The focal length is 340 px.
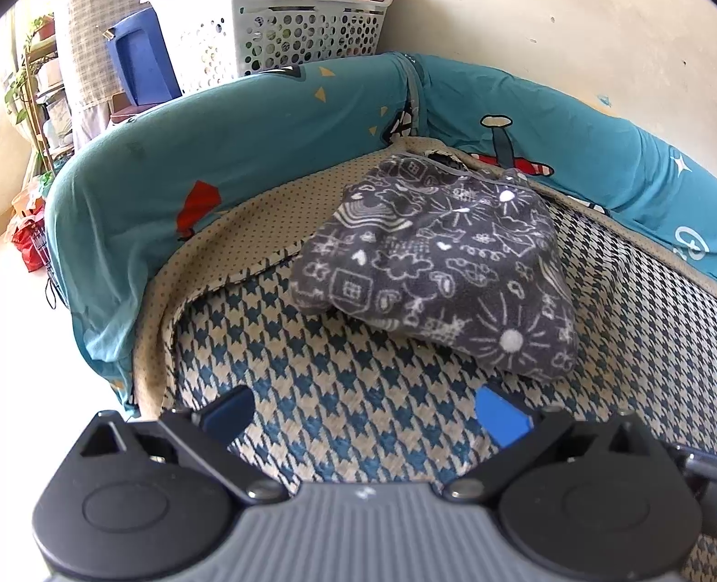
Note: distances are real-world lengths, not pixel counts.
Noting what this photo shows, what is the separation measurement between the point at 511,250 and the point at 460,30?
1.686 feet

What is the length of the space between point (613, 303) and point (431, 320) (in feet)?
0.832

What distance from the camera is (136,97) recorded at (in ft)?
1.523

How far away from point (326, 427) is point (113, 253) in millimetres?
188

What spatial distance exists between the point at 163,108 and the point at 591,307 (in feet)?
1.460

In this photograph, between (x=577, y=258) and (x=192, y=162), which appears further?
(x=577, y=258)

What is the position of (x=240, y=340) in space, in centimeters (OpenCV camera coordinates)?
(-8.6, 3.5, 23.8)

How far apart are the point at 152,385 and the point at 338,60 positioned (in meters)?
0.425

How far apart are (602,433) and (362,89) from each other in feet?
1.505

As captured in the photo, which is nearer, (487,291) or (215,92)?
(487,291)

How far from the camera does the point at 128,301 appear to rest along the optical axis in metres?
0.209

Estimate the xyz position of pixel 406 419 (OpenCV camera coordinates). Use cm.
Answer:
(3.1, 8.4, 21.2)

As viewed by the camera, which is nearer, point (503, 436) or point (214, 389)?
point (503, 436)

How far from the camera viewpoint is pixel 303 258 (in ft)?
0.787

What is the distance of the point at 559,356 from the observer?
8.08 inches

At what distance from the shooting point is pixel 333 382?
22.5 centimetres

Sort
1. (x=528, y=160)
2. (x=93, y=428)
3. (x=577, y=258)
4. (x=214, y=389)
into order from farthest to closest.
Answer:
(x=528, y=160) → (x=577, y=258) → (x=214, y=389) → (x=93, y=428)

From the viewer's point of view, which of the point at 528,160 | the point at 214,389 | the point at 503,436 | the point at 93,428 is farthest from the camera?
the point at 528,160

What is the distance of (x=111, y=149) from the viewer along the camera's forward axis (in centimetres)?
18.6

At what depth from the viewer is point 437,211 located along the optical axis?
288 mm

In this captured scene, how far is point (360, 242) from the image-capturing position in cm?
24.2

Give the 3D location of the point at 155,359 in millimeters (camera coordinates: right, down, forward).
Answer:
(-155, 50, 224)

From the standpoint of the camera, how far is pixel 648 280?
1.128 ft
